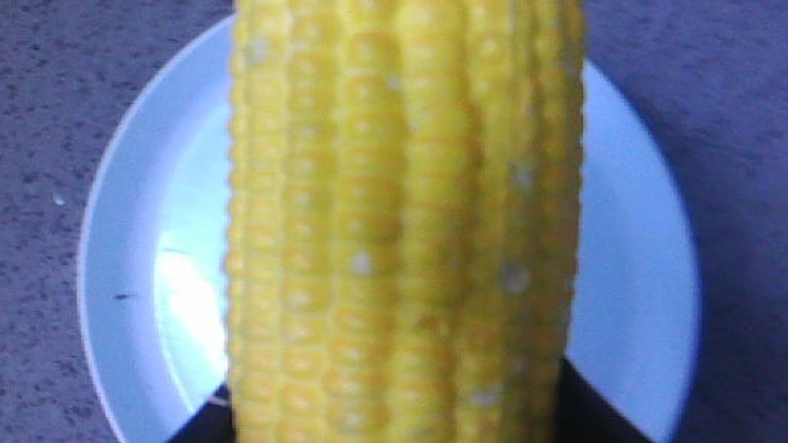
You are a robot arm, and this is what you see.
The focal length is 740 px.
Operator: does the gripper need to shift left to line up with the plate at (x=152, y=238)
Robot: yes
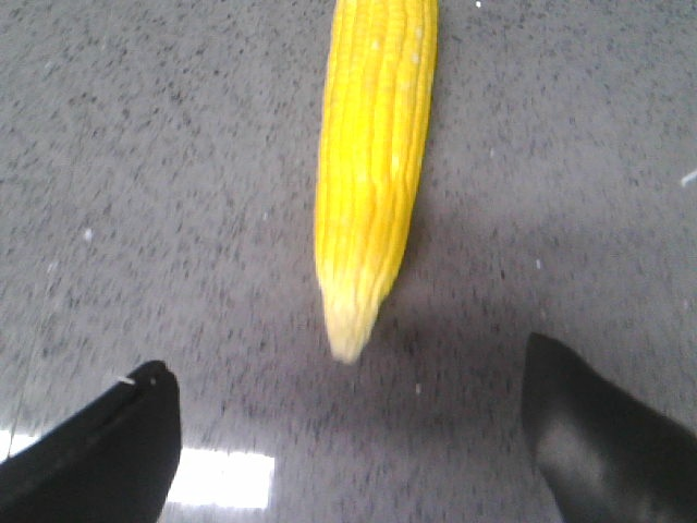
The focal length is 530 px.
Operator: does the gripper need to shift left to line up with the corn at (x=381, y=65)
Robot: no
